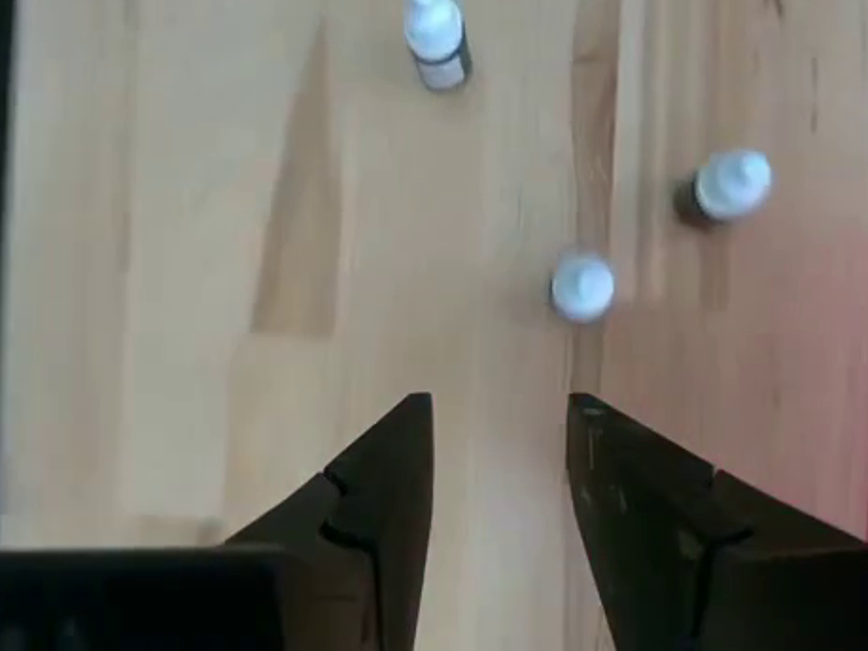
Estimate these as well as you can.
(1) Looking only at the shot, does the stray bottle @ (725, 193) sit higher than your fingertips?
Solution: Yep.
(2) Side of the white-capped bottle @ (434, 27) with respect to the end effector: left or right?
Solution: From what I can see, left.
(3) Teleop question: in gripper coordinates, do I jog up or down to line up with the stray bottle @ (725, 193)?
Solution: For pointing at the stray bottle @ (725, 193), the required vertical shift in the gripper frame is up.
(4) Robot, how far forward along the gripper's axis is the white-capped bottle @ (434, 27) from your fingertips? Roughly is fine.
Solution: 10 centimeters forward.
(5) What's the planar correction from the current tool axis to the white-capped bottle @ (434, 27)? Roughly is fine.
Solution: It's 2 centimeters left and 7 centimeters up in the gripper's frame.
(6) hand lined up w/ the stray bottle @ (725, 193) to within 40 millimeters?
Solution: Nope.
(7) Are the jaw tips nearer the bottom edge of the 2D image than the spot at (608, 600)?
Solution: Nope.
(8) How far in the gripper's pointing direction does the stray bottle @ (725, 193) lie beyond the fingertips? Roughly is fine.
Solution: I'd say 7 centimeters.
